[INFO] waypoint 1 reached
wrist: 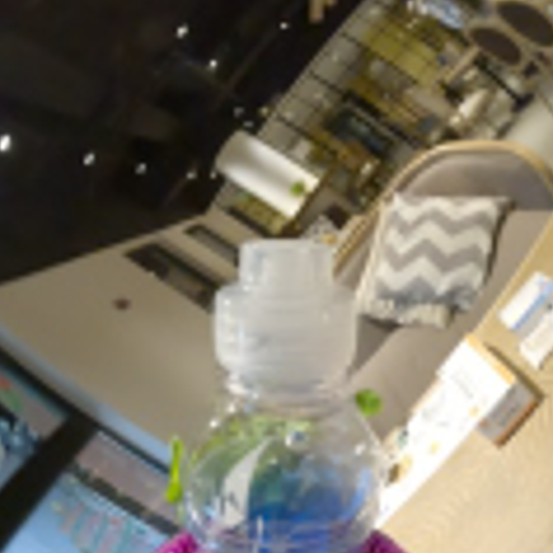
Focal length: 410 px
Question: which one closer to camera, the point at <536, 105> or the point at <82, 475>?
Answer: point at <82, 475>

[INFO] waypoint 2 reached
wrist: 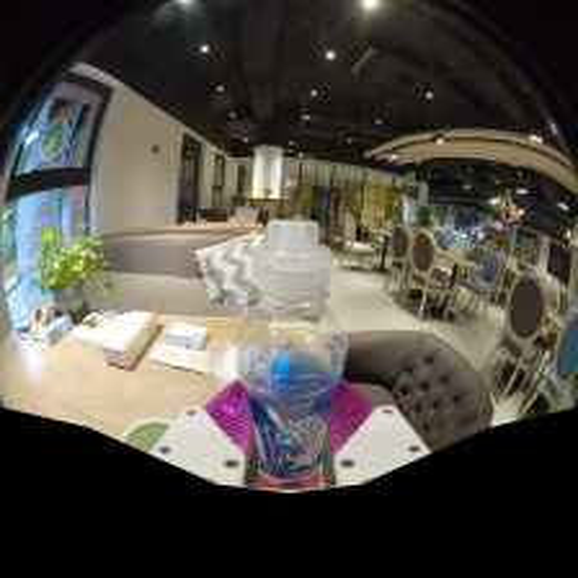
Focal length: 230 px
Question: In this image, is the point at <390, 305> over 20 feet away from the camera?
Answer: No

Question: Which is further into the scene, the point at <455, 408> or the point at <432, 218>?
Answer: point at <432, 218>

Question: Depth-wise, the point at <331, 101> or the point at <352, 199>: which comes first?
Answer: point at <331, 101>

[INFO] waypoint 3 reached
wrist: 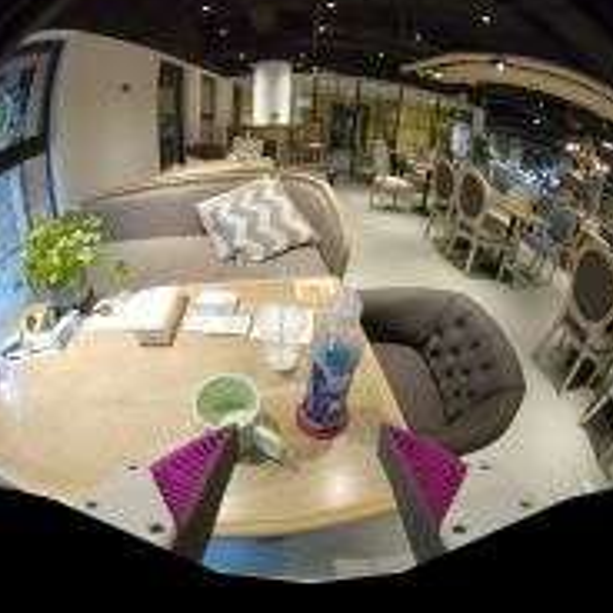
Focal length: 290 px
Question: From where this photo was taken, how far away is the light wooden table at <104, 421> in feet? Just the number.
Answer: 1.3

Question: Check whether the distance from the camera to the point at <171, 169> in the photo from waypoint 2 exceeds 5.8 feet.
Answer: Yes

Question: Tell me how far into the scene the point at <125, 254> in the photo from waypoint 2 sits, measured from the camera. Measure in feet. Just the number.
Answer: 4.4

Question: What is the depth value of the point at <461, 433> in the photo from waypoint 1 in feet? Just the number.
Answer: 1.6

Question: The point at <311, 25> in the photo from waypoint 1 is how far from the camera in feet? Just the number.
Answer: 17.8

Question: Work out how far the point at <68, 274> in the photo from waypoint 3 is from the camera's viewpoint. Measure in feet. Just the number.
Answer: 1.9

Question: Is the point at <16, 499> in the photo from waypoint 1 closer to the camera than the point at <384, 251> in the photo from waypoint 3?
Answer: Yes

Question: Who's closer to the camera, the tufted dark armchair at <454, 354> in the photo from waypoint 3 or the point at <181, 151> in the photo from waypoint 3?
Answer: tufted dark armchair at <454, 354> in the photo from waypoint 3

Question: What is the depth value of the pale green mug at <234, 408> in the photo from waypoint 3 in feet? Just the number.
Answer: 1.5

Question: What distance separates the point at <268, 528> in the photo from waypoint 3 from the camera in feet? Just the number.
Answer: 1.0

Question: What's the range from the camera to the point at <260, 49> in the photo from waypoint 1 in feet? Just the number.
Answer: 16.0

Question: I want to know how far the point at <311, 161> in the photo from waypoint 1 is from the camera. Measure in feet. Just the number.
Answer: 19.5

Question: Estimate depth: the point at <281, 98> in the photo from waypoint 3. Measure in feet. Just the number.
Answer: 13.4

